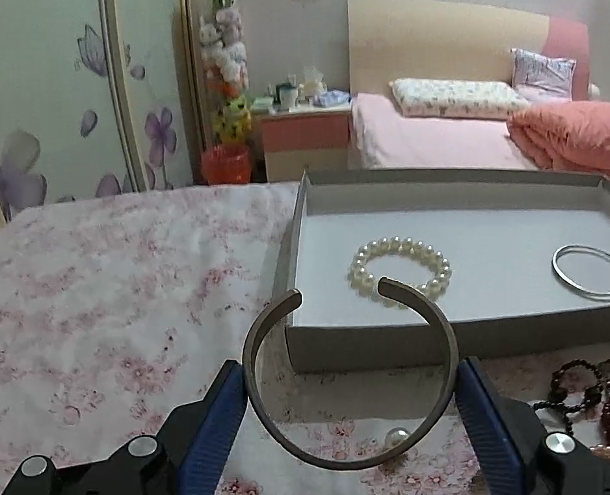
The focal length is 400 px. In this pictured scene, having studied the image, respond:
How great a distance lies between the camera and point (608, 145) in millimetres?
950

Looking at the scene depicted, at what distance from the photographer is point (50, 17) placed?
87.1cm

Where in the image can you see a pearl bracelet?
[399,269]

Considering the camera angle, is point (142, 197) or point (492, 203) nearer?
point (492, 203)

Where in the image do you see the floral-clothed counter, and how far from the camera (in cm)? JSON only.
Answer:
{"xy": [92, 296], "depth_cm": 28.5}

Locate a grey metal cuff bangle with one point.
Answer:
(346, 380)

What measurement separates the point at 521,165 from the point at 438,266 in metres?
1.19

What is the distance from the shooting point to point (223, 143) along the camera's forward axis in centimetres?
209.5

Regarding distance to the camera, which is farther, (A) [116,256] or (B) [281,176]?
(B) [281,176]

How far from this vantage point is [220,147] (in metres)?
2.06

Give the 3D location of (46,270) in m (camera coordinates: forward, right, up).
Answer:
(0.325, -0.249, -0.019)

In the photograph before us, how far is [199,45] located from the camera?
191.4cm

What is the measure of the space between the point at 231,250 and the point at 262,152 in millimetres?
1854

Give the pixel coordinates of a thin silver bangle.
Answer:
[593,271]

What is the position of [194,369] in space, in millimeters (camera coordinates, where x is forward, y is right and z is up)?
(219, -65, -70)

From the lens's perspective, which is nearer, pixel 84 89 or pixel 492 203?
pixel 492 203

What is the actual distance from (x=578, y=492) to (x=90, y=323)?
0.962ft

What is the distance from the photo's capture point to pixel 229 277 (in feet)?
0.96

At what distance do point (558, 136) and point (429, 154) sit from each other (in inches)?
17.80

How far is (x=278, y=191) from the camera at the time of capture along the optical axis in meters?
0.41

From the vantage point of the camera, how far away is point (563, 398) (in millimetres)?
166
